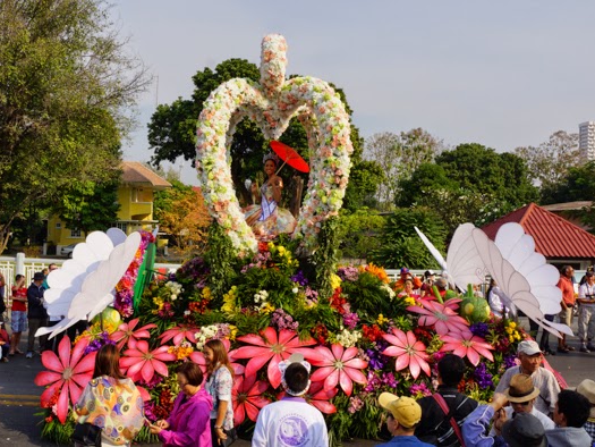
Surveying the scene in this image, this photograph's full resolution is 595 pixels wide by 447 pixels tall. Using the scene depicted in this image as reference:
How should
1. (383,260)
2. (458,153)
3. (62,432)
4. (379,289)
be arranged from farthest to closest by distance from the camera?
1. (458,153)
2. (383,260)
3. (379,289)
4. (62,432)

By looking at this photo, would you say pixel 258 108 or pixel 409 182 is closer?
pixel 258 108

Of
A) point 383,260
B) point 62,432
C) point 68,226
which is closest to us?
point 62,432

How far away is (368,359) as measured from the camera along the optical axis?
793 cm

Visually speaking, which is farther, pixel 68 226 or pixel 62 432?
pixel 68 226

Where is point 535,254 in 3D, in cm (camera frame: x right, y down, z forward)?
(292, 38, 858)

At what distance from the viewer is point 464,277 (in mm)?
9374

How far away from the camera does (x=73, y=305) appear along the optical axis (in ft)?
22.7

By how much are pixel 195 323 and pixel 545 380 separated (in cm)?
405

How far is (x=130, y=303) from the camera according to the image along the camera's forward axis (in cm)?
861

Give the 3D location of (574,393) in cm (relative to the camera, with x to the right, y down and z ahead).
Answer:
(170, 104, 431)

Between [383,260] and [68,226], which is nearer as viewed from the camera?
[383,260]

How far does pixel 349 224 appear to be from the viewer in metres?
28.6

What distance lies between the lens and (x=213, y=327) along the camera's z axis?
7823 millimetres

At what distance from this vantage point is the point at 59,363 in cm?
761

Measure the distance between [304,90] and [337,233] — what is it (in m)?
1.98

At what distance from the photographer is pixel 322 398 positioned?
7415 mm

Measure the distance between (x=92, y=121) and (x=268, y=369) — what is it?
65.5 feet

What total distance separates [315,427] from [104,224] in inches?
1676

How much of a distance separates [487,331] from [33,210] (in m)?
34.9

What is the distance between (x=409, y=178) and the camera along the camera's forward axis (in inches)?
2116

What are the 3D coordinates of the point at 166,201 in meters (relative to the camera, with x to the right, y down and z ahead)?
(-10.30, -1.73, 53.35)

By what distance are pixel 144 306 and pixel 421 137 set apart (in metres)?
51.3
